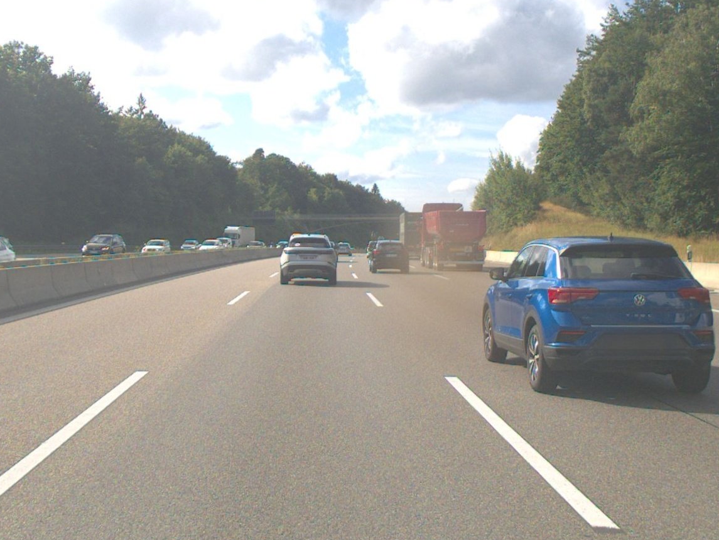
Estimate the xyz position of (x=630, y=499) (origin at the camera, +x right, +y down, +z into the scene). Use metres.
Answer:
(1.61, 1.30, 6.15)

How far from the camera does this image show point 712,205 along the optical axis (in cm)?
7659

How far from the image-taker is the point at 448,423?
28.3 feet

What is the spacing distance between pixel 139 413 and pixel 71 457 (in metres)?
1.90

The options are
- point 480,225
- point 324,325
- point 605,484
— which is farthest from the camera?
point 480,225

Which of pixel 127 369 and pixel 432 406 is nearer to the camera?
pixel 432 406

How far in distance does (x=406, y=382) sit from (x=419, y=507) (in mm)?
5192

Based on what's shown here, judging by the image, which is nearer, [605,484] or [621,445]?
[605,484]

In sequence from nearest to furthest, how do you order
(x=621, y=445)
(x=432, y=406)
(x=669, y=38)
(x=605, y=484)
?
(x=605, y=484) → (x=621, y=445) → (x=432, y=406) → (x=669, y=38)

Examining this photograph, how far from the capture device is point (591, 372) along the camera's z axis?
8837mm

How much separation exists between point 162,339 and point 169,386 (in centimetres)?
498

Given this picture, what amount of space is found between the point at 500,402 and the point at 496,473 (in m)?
2.98

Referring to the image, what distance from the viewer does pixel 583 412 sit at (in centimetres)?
928

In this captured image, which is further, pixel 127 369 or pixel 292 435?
pixel 127 369

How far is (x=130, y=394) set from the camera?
10.0 m

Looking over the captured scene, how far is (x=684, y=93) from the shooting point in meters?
76.0

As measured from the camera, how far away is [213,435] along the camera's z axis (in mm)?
7952

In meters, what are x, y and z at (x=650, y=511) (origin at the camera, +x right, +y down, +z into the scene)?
(1.65, 1.31, 5.89)

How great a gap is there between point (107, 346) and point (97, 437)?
656cm

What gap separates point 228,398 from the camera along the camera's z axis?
980cm

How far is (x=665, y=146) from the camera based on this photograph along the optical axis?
77.0 meters

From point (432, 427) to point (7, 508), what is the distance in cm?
364

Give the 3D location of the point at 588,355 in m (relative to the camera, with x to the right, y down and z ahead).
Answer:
(1.98, 0.70, 8.87)
